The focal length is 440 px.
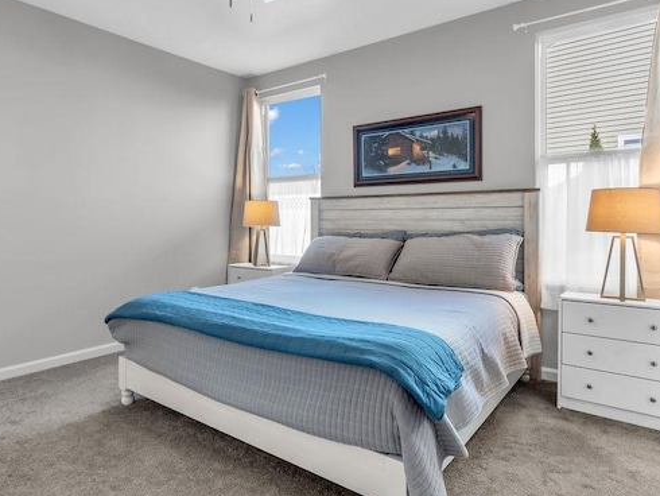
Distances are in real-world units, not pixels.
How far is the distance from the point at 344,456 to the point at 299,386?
295 millimetres

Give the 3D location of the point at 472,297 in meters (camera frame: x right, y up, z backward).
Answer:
(0.82, -0.28, -2.61)

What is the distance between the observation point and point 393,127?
3.71 meters

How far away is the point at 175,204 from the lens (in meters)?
4.04

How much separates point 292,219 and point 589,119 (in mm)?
2648

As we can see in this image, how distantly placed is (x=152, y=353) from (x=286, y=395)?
95 cm

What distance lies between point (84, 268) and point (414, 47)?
127 inches

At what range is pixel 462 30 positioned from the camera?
3.35 meters

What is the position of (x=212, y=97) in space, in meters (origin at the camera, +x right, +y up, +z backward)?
(-1.20, 1.53, -4.31)

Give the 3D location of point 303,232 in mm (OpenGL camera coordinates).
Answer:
(-275, 163, -4422)

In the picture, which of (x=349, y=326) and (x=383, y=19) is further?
(x=383, y=19)

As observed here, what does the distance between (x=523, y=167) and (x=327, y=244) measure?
1540mm

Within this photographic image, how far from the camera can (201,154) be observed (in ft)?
13.9

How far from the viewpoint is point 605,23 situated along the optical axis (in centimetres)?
288

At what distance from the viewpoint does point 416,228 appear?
141 inches

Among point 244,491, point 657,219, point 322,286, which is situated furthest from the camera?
point 322,286

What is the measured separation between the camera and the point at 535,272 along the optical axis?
9.96 ft

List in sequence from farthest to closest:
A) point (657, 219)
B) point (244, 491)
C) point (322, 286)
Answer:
1. point (322, 286)
2. point (657, 219)
3. point (244, 491)

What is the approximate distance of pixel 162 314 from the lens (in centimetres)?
223

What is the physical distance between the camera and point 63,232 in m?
3.24

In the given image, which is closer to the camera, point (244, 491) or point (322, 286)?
point (244, 491)

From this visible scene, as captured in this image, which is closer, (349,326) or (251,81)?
(349,326)

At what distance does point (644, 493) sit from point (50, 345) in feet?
11.9
